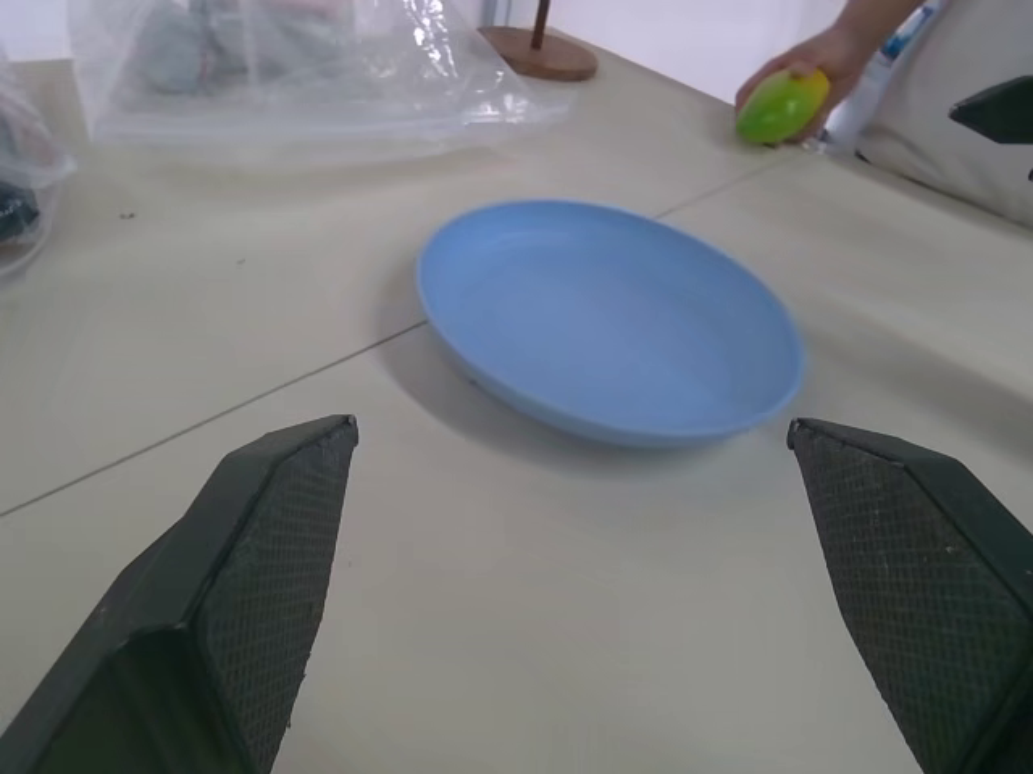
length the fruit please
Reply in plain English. I'd say 0.10 m.
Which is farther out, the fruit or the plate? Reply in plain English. The farther one is the fruit.
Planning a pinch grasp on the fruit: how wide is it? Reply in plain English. Roughly 0.06 m.
